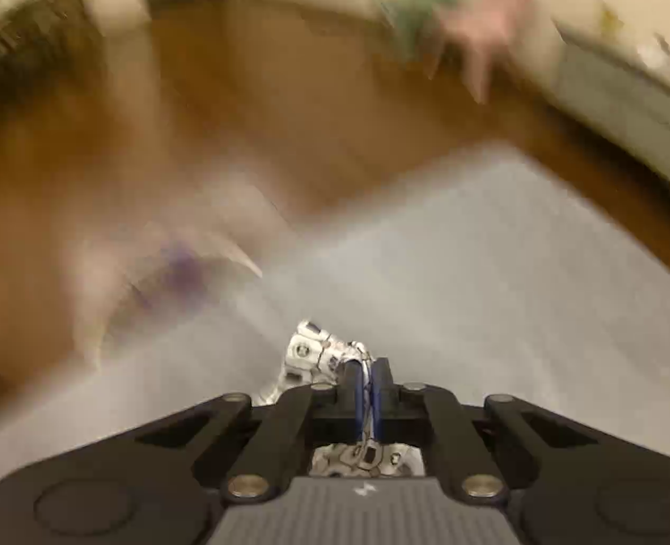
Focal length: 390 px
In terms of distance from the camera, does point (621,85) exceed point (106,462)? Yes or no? Yes
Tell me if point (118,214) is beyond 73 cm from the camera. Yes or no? Yes
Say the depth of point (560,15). Roughly 131.4 cm.
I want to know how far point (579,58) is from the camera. I'd estimate 109.5 cm.
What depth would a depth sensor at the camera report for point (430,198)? I'd say 42.1 cm.
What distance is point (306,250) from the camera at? It's 37.3 cm away.
